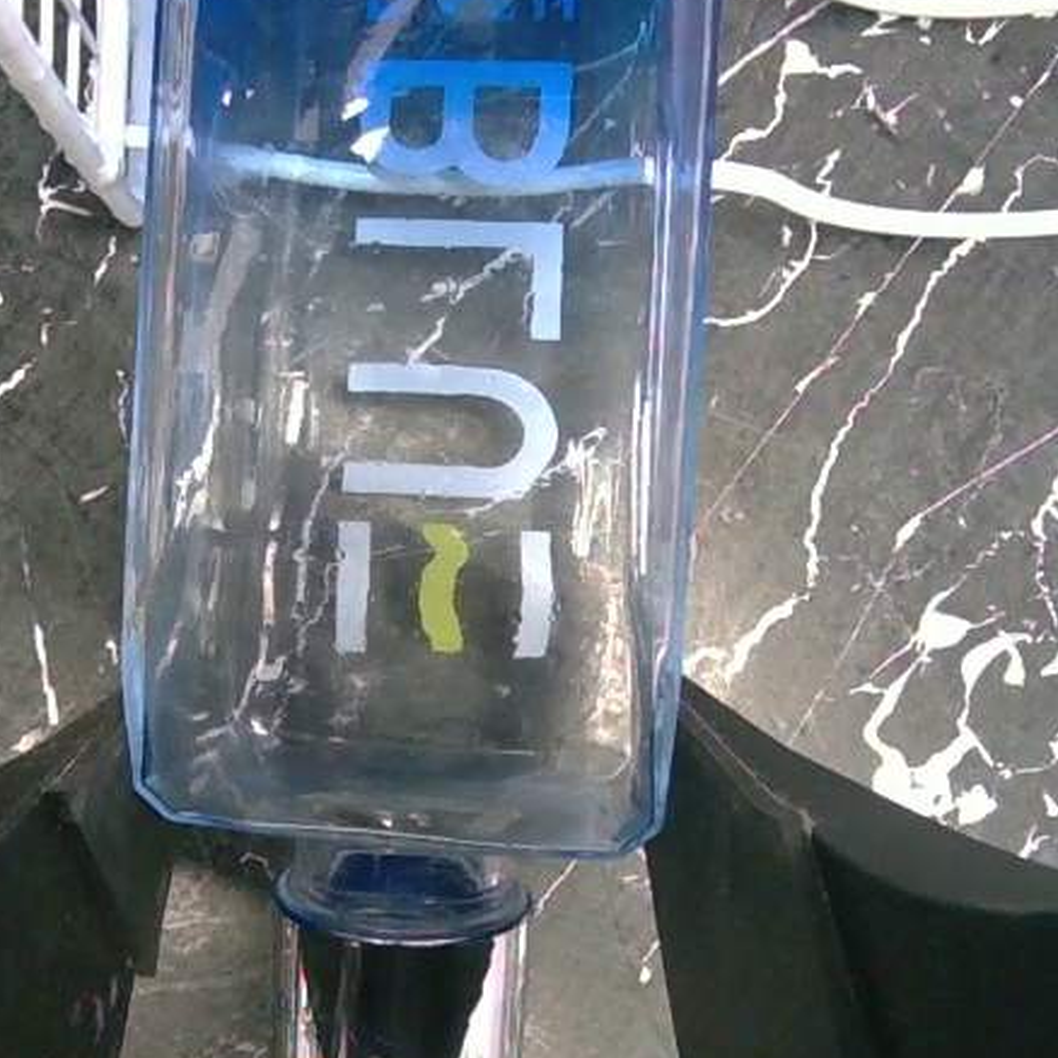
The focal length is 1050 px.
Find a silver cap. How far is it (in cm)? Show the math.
Location: (402, 1013)
Edges: (282, 1010), (521, 1018)
Apparent span = √((521 − 282)² + (1018 − 1010)²) = 239 px
True span ≈ 3.0 cm
Depth = focal length × true span / apparent span = 1050 × 3.0 / 239 = 13.2 cm
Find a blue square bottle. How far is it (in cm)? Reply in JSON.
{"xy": [414, 324], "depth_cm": 11.0}
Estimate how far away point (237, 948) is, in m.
0.182
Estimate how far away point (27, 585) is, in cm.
17.6
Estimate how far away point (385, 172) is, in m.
0.109
